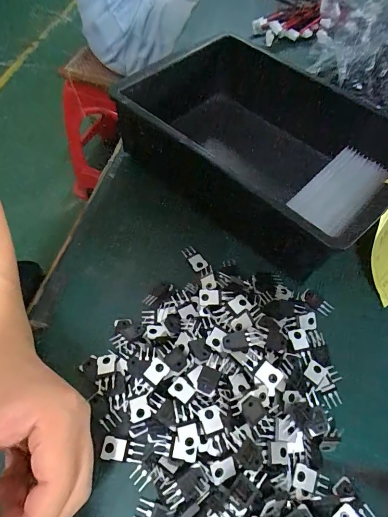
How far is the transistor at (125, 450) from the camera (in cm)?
25.6
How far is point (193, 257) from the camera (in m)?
0.347
